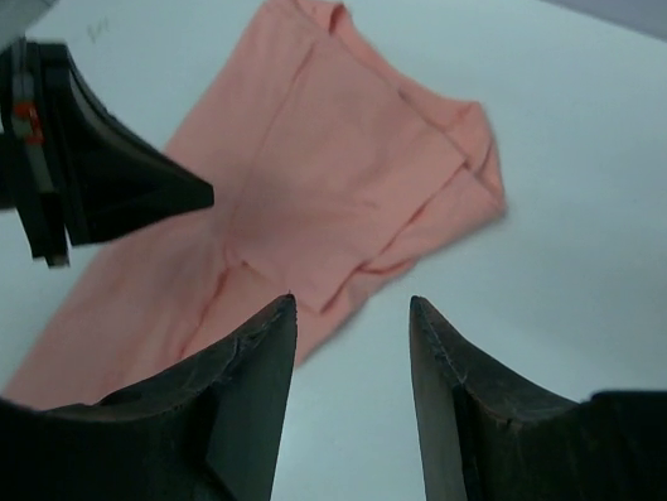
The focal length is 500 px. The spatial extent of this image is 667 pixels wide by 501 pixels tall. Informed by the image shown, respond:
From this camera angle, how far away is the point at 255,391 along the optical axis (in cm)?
10.1

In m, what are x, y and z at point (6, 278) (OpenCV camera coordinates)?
(-0.285, 0.024, 0.451)

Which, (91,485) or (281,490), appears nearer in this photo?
(91,485)

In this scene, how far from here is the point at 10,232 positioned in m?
0.46

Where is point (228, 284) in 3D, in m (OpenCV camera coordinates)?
(-0.085, 0.028, 0.414)

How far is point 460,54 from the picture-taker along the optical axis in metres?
0.42

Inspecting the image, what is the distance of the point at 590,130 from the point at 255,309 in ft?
1.04

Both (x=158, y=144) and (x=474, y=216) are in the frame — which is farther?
(x=158, y=144)

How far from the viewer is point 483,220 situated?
38.2 centimetres

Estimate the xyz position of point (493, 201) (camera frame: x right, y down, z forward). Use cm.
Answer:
(12.4, -3.8, 37.6)

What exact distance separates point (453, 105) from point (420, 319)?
1.095ft

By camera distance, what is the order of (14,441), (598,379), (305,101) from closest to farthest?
(14,441), (598,379), (305,101)

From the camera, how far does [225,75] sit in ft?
1.48

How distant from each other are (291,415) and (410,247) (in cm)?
16.3

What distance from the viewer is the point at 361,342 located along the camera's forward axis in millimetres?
398

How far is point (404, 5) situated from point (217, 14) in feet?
0.57

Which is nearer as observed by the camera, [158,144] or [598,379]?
[598,379]

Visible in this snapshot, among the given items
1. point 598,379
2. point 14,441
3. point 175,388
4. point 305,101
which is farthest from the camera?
point 305,101

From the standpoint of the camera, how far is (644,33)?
405mm

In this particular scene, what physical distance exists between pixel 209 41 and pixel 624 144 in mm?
377

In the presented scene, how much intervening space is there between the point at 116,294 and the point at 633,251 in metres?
0.43

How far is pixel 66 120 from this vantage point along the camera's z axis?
0.791 feet

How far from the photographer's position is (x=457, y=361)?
0.09 metres
